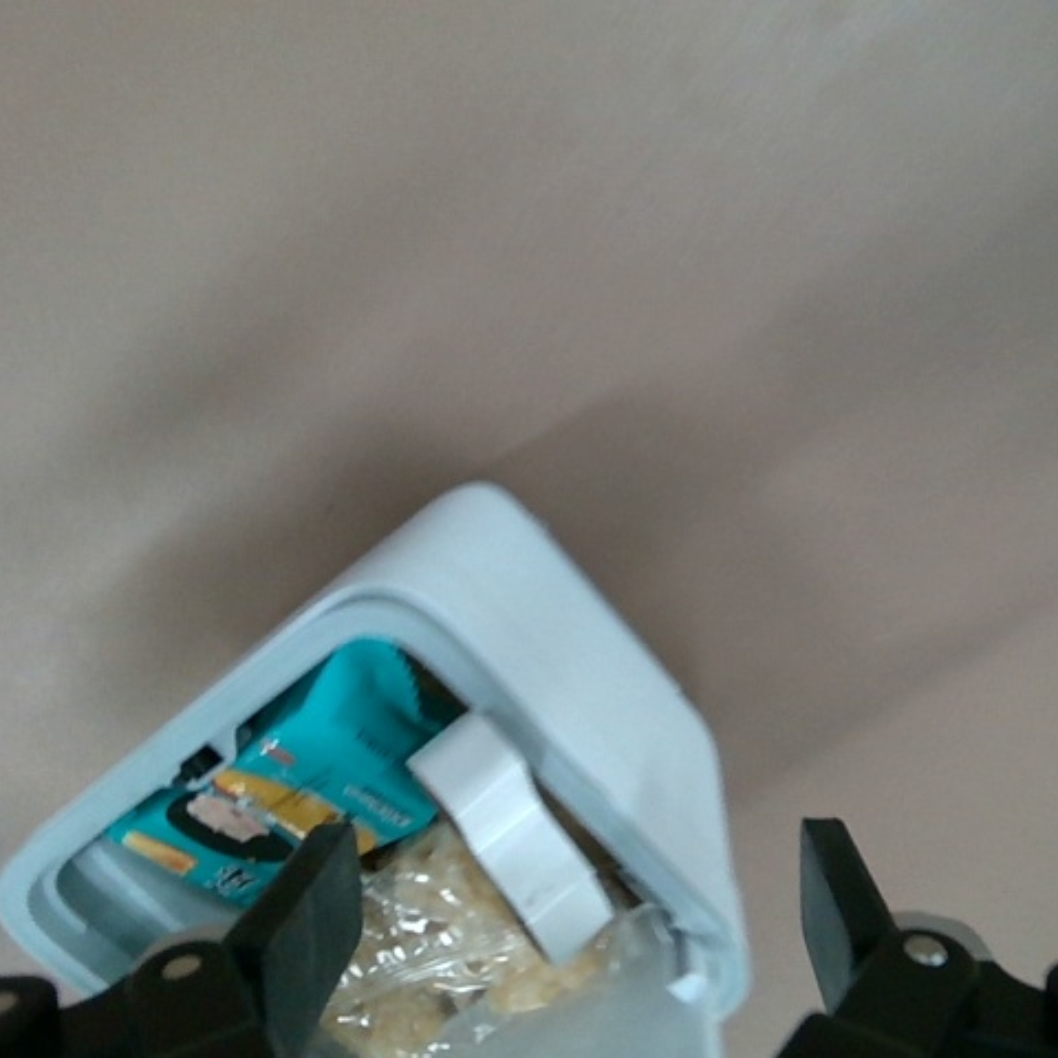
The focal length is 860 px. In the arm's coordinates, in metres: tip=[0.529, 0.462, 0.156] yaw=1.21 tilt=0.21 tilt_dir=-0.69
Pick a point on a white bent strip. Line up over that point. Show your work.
White bent strip: at (503, 849)
Spot straight below the gripper: (597, 746)
Offset right in the picture ≈ -0.018 m
Offset up in the picture ≈ -0.013 m
Picture right, in the arm's axes = (cos(yaw), sin(yaw)) = (cos(1.21), sin(1.21)) = (0.353, 0.936)
Picture up, in the arm's axes = (-sin(yaw), cos(yaw)) = (-0.936, 0.353)
Move = offset right * picture right + offset up * picture up = -0.018 * (0.353, 0.936) + (-0.013) * (-0.936, 0.353) = (0.006, -0.021) m
New position = tip + move = (0.529, 0.462) + (0.006, -0.021) = (0.535, 0.441) m
Length of the move = sqrt(0.006^2 + (-0.021)^2) = 0.022 m
Already lined up (within 0.02 m)? 0.022 >= 0.02, so no
